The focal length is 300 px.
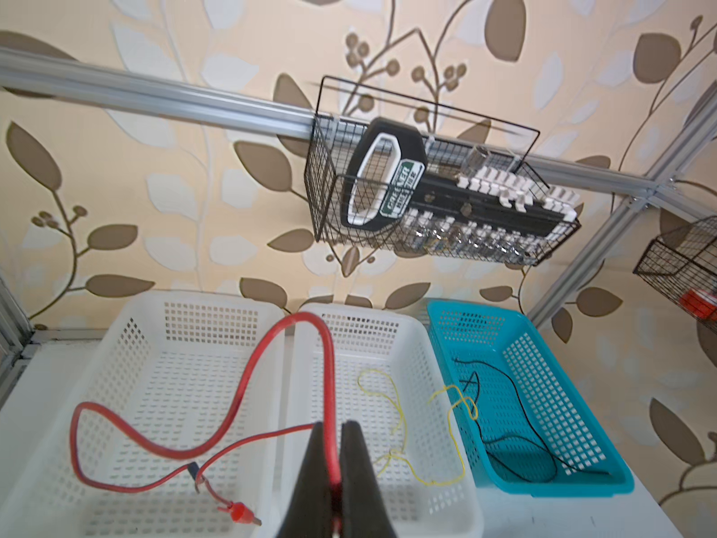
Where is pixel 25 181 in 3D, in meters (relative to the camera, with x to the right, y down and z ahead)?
(-0.455, -0.112, 0.375)

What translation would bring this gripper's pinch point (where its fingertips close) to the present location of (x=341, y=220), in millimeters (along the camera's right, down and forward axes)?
(-16, -108, 285)

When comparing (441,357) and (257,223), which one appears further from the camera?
(441,357)

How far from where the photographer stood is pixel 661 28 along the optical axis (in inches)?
18.93

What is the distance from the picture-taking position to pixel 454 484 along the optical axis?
0.438 meters

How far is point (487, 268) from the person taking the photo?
73.5 cm

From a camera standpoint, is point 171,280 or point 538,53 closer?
point 538,53

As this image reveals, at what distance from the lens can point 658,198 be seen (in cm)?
65.0

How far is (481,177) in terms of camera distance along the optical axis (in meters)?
0.371

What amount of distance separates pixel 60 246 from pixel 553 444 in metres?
0.930

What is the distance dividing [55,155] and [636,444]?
116.5 centimetres

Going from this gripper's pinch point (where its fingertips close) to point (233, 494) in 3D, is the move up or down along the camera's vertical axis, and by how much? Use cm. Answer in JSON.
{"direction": "down", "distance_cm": 24.9}

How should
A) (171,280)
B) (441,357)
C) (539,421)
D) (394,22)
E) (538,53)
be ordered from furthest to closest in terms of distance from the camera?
(539,421) > (441,357) > (171,280) > (538,53) > (394,22)

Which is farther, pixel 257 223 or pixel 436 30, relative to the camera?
pixel 257 223

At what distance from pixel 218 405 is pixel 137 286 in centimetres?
24.9

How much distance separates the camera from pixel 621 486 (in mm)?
485

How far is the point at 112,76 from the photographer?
324mm

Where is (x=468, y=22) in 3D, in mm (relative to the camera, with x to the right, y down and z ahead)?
(143, -305, 407)

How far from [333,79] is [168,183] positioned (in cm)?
27.7

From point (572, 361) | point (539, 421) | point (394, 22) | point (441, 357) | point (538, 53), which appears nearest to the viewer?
point (394, 22)

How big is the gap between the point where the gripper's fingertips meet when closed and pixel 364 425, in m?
0.497

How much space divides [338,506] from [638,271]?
726 mm

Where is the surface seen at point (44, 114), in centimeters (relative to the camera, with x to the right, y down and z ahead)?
(-38.8, -17.8, 34.1)

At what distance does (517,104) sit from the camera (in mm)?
495

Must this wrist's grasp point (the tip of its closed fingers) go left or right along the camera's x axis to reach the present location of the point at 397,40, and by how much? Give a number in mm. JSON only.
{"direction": "right", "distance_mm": 57}

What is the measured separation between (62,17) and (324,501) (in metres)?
0.491

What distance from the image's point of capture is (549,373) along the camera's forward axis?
65.3cm
